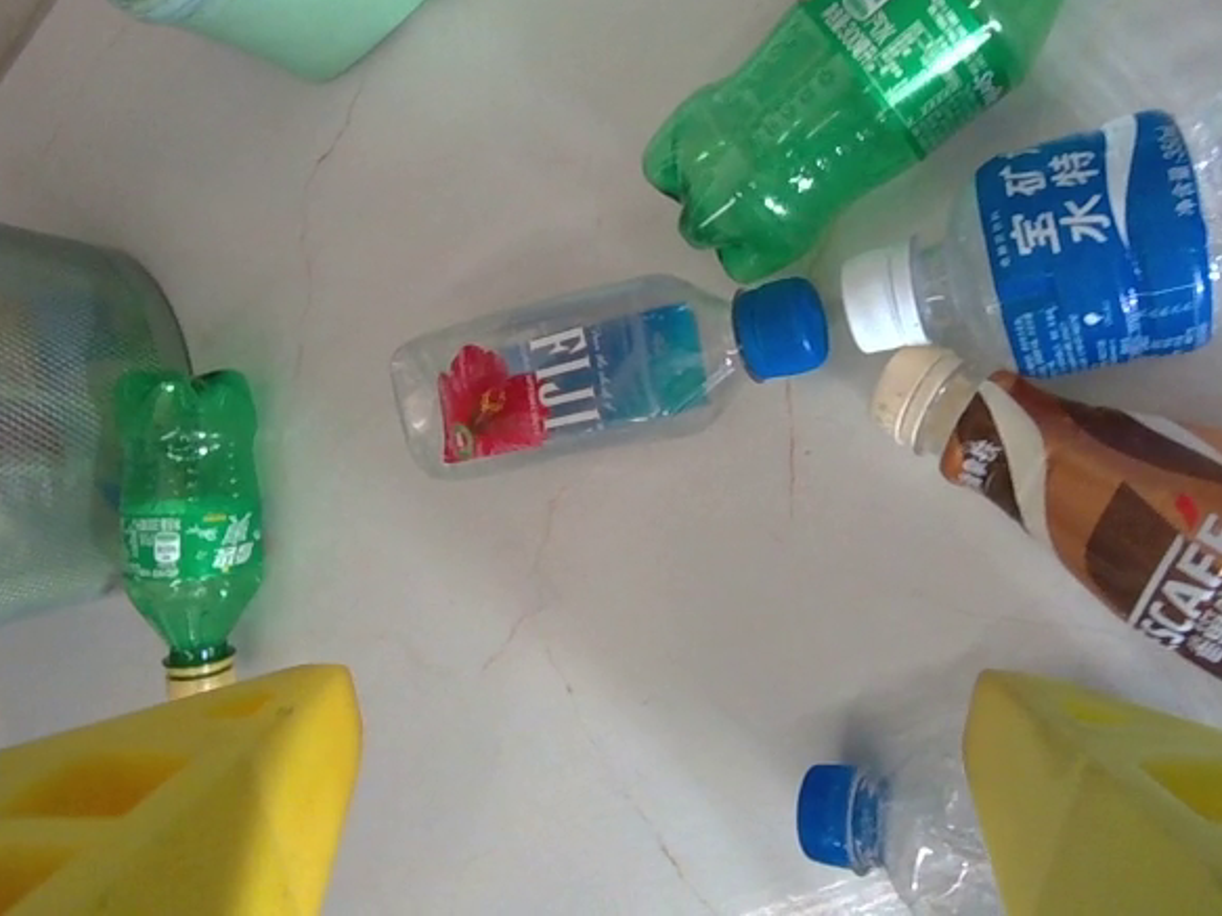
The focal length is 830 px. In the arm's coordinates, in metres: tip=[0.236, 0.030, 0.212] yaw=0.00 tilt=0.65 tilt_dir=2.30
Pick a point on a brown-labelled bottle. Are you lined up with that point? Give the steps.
Brown-labelled bottle: at (1160, 562)
Where the gripper would land if lowered straight down: (933, 518)
Offset right in the image ≈ 0.060 m
Offset up in the image ≈ -0.001 m
Image right, in the arm's axes = (cos(yaw), sin(yaw)) = (cos(0.00), sin(0.00)) = (1.000, 0.000)
Image up, in the arm's axes = (-sin(yaw), cos(yaw)) = (0.000, 1.000)
Move = offset right * image right + offset up * image up = 0.060 * (1.000, 0.000) + (-0.001) * (0.000, 1.000) = (0.060, -0.001) m
New position = tip + move = (0.236, 0.030) + (0.060, -0.001) = (0.296, 0.029) m
Distance to move = sqrt(0.060^2 + (-0.001)^2) = 0.060 m
Lined up (within 0.02 m)? 0.060 >= 0.02, so no
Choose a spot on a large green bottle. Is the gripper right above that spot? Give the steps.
Large green bottle: at (887, 68)
Where the gripper would land if lowered straight down: (933, 518)
Offset right in the image ≈ -0.004 m
Offset up in the image ≈ 0.128 m
Image right, in the arm's axes = (cos(yaw), sin(yaw)) = (cos(0.00), sin(0.00)) = (1.000, 0.000)
Image up, in the arm's axes = (-sin(yaw), cos(yaw)) = (0.000, 1.000)
Move = offset right * image right + offset up * image up = -0.004 * (1.000, 0.000) + 0.128 * (0.000, 1.000) = (-0.004, 0.128) m
New position = tip + move = (0.236, 0.030) + (-0.004, 0.128) = (0.232, 0.158) m
Distance to move = sqrt((-0.004)^2 + 0.128^2) = 0.128 m
Lined up (within 0.02 m)? 0.128 >= 0.02, so no
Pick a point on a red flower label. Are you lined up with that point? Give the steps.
Red flower label: at (489, 409)
Where the gripper would land if lowered straight down: (933, 518)
Offset right in the image ≈ -0.143 m
Offset up in the image ≈ 0.035 m
Image right, in the arm's axes = (cos(yaw), sin(yaw)) = (cos(0.00), sin(0.00)) = (1.000, 0.000)
Image up, in the arm's axes = (-sin(yaw), cos(yaw)) = (0.000, 1.000)
Move = offset right * image right + offset up * image up = -0.143 * (1.000, 0.000) + 0.035 * (0.000, 1.000) = (-0.143, 0.035) m
New position = tip + move = (0.236, 0.030) + (-0.143, 0.035) = (0.093, 0.065) m
Distance to move = sqrt((-0.143)^2 + 0.035^2) = 0.147 m
Lined up (within 0.02 m)? 0.147 >= 0.02, so no
